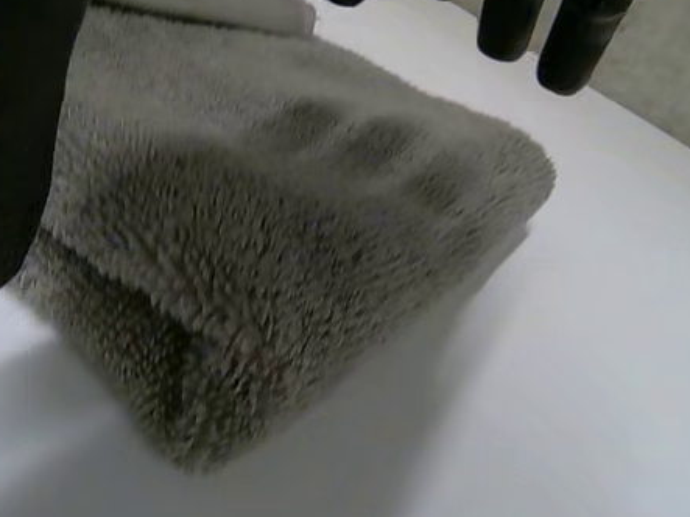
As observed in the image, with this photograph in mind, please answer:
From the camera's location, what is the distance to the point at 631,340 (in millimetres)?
364

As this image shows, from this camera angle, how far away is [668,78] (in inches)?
23.75

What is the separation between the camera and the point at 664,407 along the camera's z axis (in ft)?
1.108

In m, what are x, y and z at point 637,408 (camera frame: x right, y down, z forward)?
(0.153, 0.078, 0.330)

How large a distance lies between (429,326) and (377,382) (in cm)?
4.8

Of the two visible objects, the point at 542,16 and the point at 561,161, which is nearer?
the point at 561,161

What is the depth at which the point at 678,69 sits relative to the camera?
59.6cm

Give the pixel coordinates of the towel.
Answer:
(282, 211)

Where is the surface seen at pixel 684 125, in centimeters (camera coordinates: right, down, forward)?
(33.7, -13.2, 61.1)

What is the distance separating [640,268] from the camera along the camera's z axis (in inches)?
16.30

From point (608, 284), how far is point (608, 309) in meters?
0.021

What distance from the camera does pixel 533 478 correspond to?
0.281m

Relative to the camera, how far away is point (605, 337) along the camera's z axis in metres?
0.358

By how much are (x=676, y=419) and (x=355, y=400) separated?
18.2cm

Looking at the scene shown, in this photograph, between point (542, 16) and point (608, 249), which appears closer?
point (608, 249)

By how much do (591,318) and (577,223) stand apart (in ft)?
0.275

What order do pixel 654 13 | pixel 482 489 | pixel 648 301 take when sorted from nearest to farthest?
pixel 482 489, pixel 648 301, pixel 654 13

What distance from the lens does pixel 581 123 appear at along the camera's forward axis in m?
0.543
